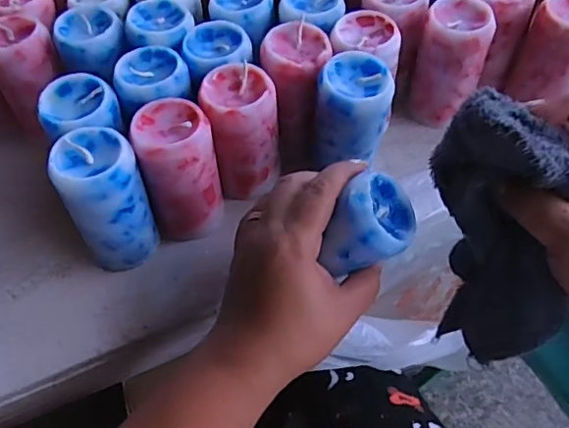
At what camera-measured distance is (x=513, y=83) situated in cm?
45.2

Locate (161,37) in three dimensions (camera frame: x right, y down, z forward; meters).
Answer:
(-0.089, -0.127, 0.397)

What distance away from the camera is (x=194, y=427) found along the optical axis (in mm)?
277

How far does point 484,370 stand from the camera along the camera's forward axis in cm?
109.7

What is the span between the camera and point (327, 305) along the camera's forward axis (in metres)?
0.296

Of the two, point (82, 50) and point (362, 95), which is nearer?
point (362, 95)

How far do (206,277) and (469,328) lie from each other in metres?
0.178

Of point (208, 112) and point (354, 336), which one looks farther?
point (354, 336)

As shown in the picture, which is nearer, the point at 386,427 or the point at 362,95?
the point at 362,95

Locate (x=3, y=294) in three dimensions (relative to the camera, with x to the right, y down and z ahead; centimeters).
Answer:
(-19.4, 5.6, 38.0)

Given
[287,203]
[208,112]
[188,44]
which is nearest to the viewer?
[287,203]

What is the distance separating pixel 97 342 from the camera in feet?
1.193

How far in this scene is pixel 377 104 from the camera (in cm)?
35.7

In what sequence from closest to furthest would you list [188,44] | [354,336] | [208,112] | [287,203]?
[287,203] < [208,112] < [188,44] < [354,336]

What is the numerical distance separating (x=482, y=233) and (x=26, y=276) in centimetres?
30.7

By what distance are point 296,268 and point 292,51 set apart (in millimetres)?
175

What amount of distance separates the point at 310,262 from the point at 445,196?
9.2 centimetres

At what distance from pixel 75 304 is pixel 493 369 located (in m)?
0.949

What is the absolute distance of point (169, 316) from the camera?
14.68 inches

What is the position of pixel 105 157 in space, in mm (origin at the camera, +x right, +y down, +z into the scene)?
(-109, -34, 335)

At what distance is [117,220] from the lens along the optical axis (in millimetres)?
348

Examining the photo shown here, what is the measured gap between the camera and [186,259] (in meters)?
0.395

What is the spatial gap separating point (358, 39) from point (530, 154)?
7.24 inches
